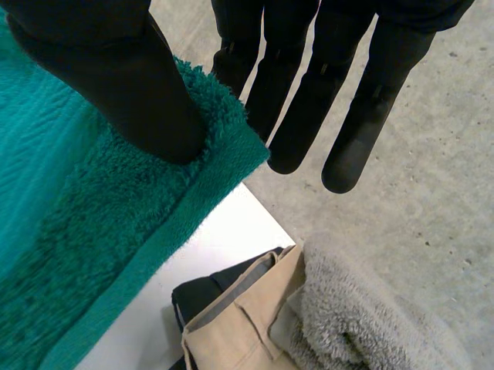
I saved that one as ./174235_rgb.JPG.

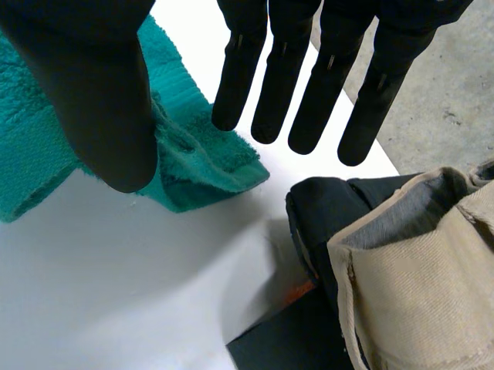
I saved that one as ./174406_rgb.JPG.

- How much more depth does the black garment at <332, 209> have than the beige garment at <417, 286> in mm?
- 81 millimeters
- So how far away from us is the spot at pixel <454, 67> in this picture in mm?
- 435 millimeters
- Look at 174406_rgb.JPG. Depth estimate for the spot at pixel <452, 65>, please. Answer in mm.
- 436 millimeters
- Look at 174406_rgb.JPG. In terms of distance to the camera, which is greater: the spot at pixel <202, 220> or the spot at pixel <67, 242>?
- the spot at pixel <202, 220>
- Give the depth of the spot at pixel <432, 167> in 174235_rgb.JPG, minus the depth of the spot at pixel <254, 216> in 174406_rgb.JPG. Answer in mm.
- 324 millimeters
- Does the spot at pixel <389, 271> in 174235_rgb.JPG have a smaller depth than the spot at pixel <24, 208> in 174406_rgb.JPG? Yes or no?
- no
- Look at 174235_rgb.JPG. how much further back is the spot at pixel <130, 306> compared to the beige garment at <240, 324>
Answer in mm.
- 73 millimeters
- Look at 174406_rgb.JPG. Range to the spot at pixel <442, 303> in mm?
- 86 millimeters
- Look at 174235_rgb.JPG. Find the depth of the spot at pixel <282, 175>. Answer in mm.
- 654 millimeters
